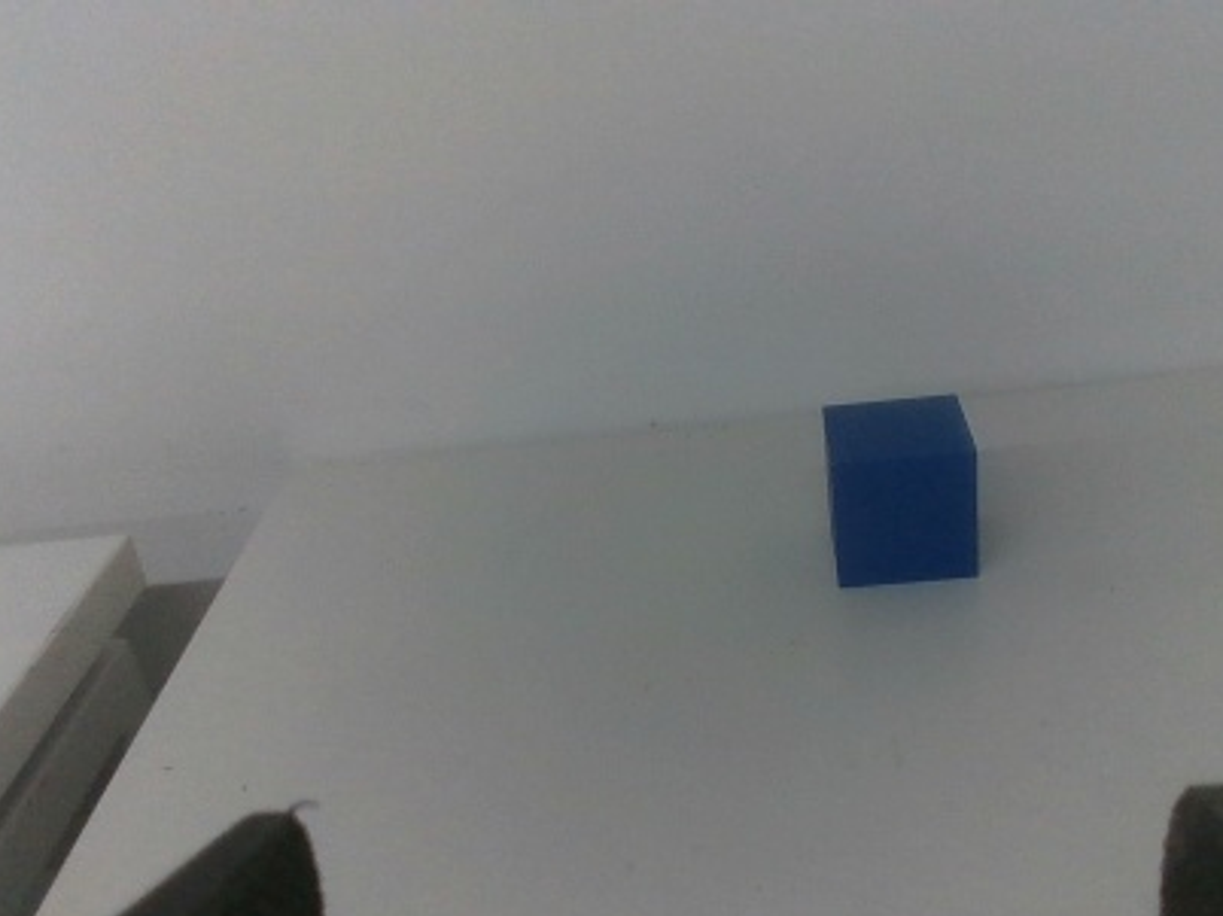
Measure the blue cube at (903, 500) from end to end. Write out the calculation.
True size ≈ 6.6 cm
Edge pixels: (895, 403), (911, 579)
Apparent size = √((911 - 895)² + (579 - 403)²) = 177 px
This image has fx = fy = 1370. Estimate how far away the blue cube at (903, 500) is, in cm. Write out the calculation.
Depth = focal length × true size / apparent size = 1370 × 6.6 / 177 = 51.1 cm
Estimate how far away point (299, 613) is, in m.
0.55
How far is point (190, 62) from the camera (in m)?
0.57
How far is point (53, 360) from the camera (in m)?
0.64
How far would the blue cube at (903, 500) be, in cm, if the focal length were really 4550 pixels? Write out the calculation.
Depth = focal length × true size / apparent size = 4550 × 6.6 / 177 = 169.7 cm
